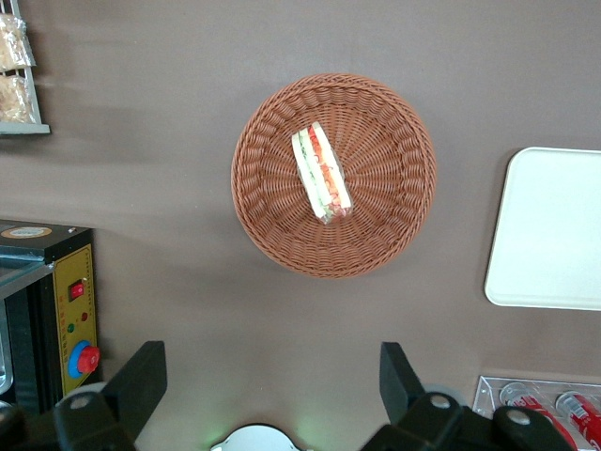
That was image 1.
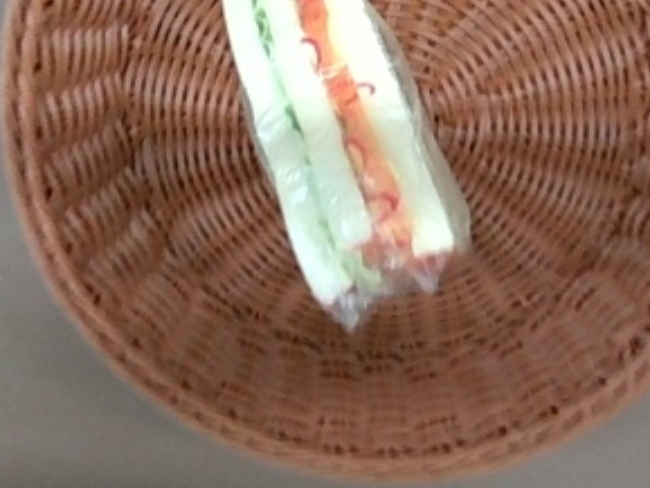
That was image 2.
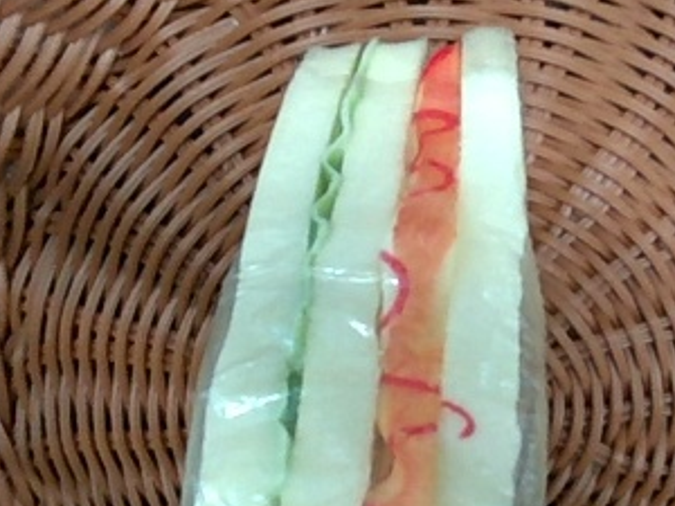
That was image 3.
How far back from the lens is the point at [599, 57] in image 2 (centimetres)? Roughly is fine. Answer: About 35 cm.
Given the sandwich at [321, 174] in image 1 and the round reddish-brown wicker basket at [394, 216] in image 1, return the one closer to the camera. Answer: That would be the sandwich.
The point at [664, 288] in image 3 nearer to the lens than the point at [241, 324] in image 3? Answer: No
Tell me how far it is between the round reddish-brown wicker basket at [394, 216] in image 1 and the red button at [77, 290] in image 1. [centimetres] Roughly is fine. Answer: 51 cm
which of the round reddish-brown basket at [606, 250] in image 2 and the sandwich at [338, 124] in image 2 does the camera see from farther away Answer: The round reddish-brown basket is further.
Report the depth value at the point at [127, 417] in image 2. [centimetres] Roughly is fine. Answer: It's roughly 43 cm from the lens.
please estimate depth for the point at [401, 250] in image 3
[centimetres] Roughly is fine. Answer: That's 15 cm.
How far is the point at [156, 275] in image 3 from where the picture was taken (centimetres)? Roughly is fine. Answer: About 22 cm.
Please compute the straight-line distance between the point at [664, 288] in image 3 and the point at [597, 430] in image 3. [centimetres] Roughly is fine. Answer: That's roughly 4 cm.
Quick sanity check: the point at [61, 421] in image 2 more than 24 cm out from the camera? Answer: Yes
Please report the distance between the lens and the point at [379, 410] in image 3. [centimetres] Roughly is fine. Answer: Approximately 13 cm.
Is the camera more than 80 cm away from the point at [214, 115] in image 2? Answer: No
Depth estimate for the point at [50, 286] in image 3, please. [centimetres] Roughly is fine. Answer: That's 22 cm.
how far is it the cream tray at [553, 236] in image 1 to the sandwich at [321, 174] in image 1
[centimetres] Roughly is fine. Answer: Close to 41 cm.
